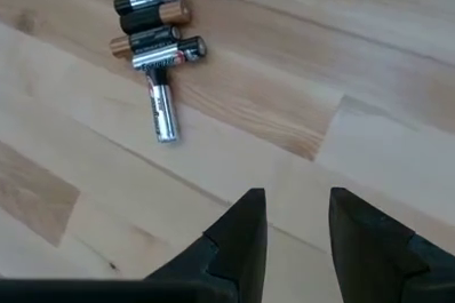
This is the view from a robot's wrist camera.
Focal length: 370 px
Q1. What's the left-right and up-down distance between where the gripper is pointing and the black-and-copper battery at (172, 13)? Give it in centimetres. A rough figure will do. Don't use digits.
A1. Left: seven centimetres and up: five centimetres.

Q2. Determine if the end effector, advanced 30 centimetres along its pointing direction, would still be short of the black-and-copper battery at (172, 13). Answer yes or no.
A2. No.

